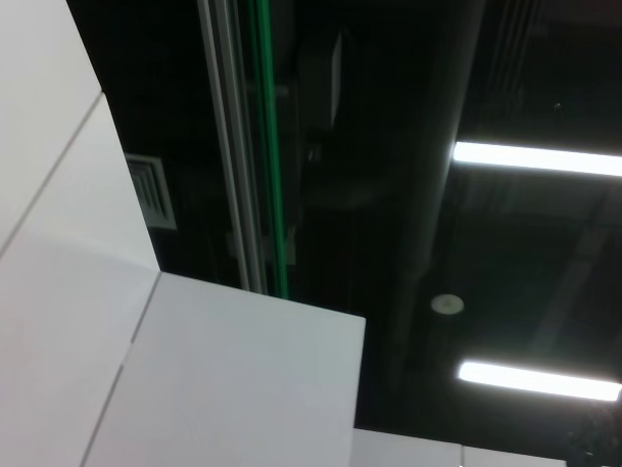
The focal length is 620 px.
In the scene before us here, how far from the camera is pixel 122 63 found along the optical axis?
2.549m

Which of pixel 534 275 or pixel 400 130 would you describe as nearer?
pixel 400 130

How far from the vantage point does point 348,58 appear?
2.565 metres

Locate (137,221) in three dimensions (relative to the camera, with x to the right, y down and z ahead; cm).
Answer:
(-28.2, -2.0, 100.8)

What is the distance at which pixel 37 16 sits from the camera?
68.2 cm

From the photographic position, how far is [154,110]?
8.784 ft

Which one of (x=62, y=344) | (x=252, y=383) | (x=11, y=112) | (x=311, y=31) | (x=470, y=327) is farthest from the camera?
(x=470, y=327)

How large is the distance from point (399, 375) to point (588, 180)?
1.862 m

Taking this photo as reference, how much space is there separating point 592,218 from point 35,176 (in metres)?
2.898

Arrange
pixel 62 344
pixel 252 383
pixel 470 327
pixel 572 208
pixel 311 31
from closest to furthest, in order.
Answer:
1. pixel 62 344
2. pixel 252 383
3. pixel 311 31
4. pixel 572 208
5. pixel 470 327

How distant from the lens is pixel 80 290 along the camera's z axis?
844 mm

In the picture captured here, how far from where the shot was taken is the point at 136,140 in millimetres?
2802

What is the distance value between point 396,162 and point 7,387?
2376mm

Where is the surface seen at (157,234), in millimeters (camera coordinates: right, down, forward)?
(-785, 5, 3178)

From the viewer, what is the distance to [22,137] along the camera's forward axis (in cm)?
68.1

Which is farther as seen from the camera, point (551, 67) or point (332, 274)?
point (332, 274)

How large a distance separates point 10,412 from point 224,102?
183.9 centimetres

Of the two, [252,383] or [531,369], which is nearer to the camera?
[252,383]

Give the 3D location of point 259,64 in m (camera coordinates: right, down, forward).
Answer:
(-0.194, -0.640, 2.369)

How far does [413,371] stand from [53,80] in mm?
3725

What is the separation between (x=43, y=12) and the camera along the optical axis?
69.2cm

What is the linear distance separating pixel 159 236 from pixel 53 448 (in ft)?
7.914

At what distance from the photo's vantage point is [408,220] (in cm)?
314.7
